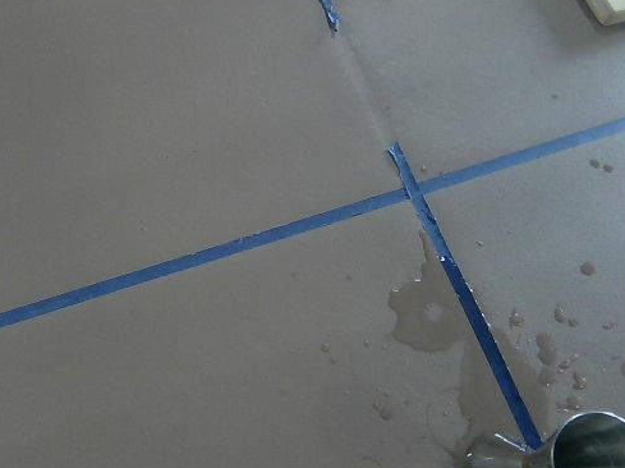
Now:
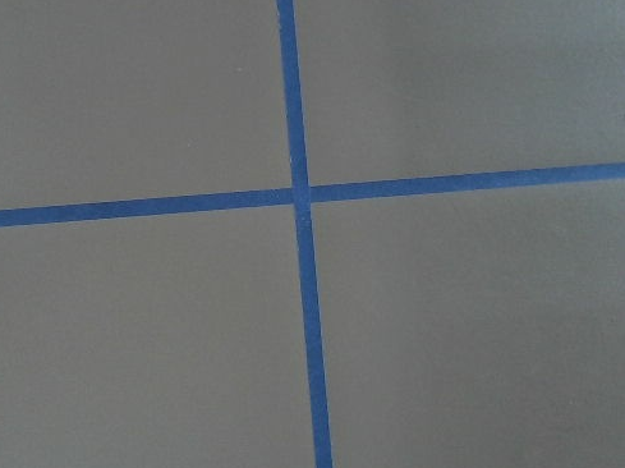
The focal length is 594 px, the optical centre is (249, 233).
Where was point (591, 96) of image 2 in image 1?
[106, 221]
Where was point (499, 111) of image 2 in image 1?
[26, 252]
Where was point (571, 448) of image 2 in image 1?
out of view
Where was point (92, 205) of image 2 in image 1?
out of view
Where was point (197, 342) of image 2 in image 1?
out of view
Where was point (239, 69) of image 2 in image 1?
out of view
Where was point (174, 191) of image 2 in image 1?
out of view
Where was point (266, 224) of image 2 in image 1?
out of view
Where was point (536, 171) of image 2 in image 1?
[65, 295]
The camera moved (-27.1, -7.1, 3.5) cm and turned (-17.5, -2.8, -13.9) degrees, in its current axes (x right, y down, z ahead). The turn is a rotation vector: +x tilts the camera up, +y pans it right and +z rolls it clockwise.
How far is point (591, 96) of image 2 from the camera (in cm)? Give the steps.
In image 1: (106, 221)
Lens distortion: small
Without the rotation = (106, 221) rotated by (17.5, 2.8, 13.9) degrees = (158, 2)
Parallax in x = 158 - 591 = -433 px
Pixels from centre = 158 - 249 = -91 px
Depth = (focal length × move right - pixels from centre × move ahead) / parallax = (594 × (-27.1) - (-91) × 3.5) / (-433) = (-16097.4 - (-318.5)) / (-433) = -15778.9 / (-433) = 36.4 cm
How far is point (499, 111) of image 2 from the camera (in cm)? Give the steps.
In image 1: (26, 252)
Lens distortion: small
Without the rotation = (26, 252) rotated by (17.5, 2.8, 13.9) degrees = (73, 16)
Parallax in x = 73 - 499 = -426 px
Pixels from centre = 73 - 249 = -176 px
Depth = (focal length × move right - pixels from centre × move ahead) / parallax = (594 × (-27.1) - (-176) × 3.5) / (-426) = (-16097.4 - (-616)) / (-426) = -15481.4 / (-426) = 36.3 cm
